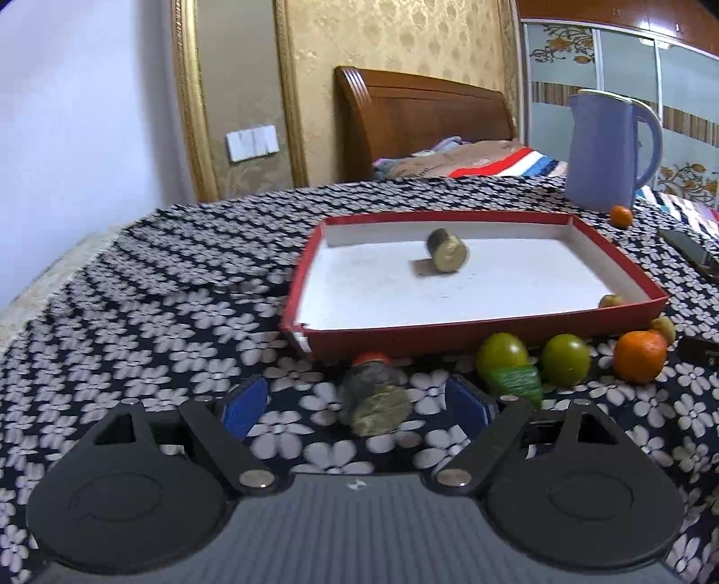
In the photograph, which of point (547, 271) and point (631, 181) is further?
point (631, 181)

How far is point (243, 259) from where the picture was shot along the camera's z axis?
1.282 ft

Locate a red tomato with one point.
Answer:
[371,357]

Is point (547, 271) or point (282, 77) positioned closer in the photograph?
point (547, 271)

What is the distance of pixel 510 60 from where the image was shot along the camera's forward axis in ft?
7.074

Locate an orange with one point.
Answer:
(638,355)

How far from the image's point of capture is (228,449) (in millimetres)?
69

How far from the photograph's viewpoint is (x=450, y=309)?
0.272m

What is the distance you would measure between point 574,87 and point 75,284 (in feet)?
13.097

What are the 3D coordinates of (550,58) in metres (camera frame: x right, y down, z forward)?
(2.046, -2.537, 2.419)

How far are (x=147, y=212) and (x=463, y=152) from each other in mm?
1321

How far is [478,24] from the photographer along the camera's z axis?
5.720 feet

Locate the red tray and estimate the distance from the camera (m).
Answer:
(450, 335), 0.207 m

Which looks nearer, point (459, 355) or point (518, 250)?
point (459, 355)

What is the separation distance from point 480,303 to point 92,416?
32.7 centimetres

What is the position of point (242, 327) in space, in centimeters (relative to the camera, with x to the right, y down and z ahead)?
(-9.6, 2.4, 27.3)

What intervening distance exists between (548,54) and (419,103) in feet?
8.488

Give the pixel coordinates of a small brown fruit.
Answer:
[610,300]

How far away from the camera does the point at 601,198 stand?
481 mm

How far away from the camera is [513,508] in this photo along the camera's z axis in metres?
0.047

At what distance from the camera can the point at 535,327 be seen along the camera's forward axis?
0.206 metres
